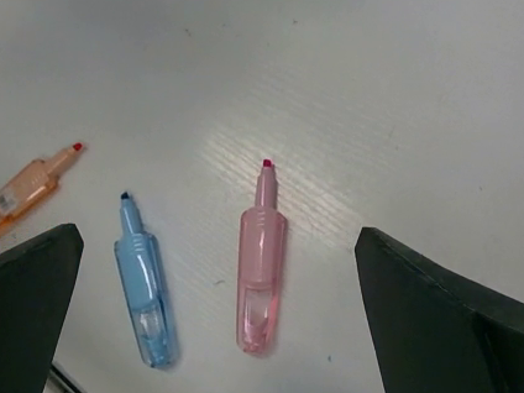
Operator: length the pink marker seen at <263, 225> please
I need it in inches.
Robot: 4.6in.
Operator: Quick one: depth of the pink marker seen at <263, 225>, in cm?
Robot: 28.9cm.
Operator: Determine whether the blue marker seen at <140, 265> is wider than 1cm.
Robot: Yes.
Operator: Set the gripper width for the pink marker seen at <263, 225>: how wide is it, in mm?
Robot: 26mm.
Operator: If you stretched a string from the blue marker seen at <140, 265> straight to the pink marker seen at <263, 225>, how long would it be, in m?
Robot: 0.083m.
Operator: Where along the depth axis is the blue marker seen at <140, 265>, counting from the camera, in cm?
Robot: 30.6cm.
